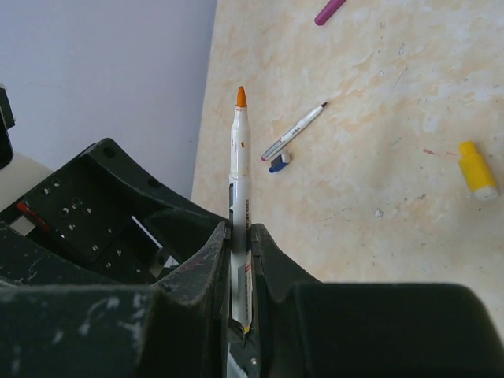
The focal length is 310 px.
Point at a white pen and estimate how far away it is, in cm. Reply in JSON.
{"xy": [307, 120], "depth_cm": 36.4}
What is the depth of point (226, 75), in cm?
60.3
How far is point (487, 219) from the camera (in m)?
0.203
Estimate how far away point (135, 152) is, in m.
0.712
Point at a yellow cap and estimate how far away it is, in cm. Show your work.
Position in the image: (478, 176)
Opposite edges: (461, 143), (483, 187)
Size in pixels = √((483 − 461)² + (187 − 143)²) = 49 px
True size ≈ 3.4 cm
Distance from the camera = focal length × true size ÷ size in pixels = 310 × 3.4 ÷ 49 = 21.5 cm
